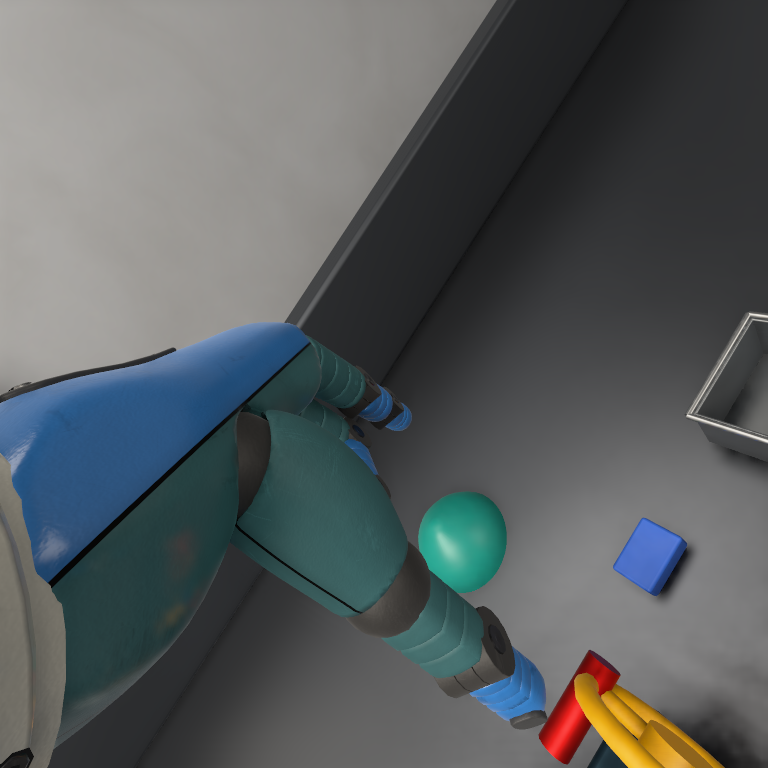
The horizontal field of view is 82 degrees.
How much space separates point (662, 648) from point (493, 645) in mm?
356

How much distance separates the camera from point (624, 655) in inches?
14.80

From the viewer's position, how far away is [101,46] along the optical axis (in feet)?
2.936

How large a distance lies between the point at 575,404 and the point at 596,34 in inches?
29.72

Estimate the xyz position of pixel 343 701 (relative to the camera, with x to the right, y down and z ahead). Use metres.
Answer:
(-0.050, 0.393, 0.541)

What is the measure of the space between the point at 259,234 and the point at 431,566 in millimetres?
969

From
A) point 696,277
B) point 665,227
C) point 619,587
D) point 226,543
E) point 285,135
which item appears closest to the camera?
point 226,543

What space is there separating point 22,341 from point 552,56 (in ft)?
3.984

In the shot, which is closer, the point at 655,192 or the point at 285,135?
the point at 655,192

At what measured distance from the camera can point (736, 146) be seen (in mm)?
532

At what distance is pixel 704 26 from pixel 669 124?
0.198 meters

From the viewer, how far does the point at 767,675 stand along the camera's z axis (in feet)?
1.034

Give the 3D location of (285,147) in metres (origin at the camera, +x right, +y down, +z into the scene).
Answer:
(-0.254, -0.611, 1.130)

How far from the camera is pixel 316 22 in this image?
108.5cm

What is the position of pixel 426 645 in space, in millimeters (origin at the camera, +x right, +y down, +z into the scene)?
(10, 61, 102)

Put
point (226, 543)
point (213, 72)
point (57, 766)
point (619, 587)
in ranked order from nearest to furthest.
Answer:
point (226, 543), point (619, 587), point (57, 766), point (213, 72)

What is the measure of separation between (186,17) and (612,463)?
3.972 feet

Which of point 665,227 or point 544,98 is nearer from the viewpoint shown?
point 665,227

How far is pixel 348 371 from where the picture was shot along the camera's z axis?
15.9 centimetres

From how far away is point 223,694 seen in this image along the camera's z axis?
2.279ft

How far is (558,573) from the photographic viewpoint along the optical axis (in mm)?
442

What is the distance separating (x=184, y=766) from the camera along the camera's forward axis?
67.8cm

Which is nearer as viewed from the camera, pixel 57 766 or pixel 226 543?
pixel 226 543
